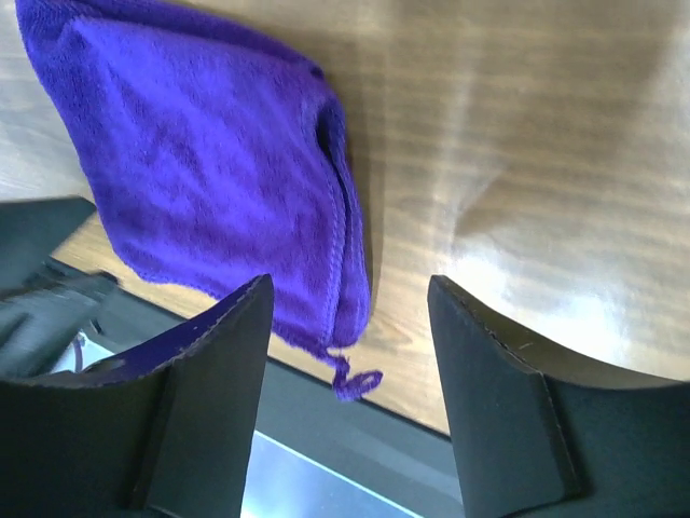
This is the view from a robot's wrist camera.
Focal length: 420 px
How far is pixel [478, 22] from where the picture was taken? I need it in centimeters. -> 12.5 cm.
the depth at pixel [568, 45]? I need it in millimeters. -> 118 mm.
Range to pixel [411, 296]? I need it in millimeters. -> 199 mm.
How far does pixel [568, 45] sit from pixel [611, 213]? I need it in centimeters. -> 5.6 cm.
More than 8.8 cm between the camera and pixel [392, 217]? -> Yes.
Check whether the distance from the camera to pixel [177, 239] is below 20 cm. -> No.
